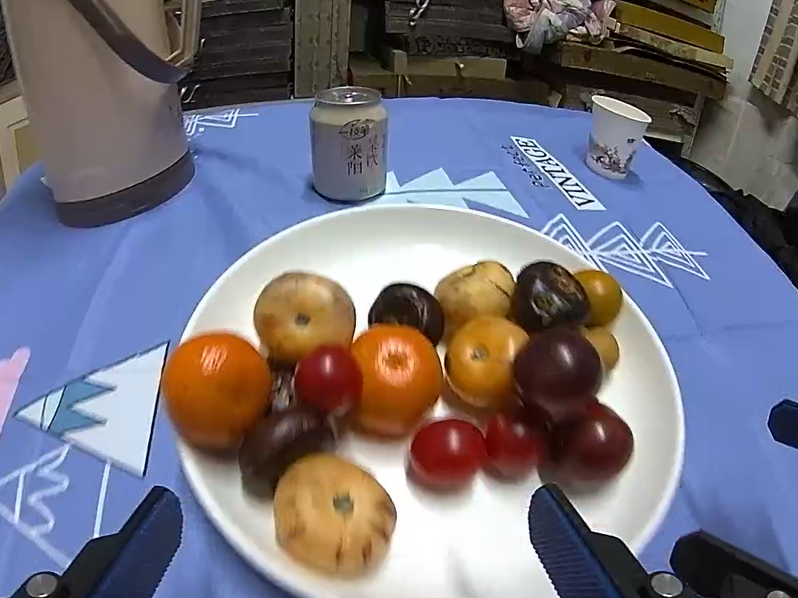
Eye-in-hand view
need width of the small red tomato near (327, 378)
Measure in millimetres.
roughly 27mm
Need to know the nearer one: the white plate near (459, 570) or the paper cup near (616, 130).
The white plate is nearer.
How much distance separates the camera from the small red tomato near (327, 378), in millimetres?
176mm, roughly.
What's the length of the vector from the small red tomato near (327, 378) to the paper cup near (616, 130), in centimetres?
approx 44.7cm
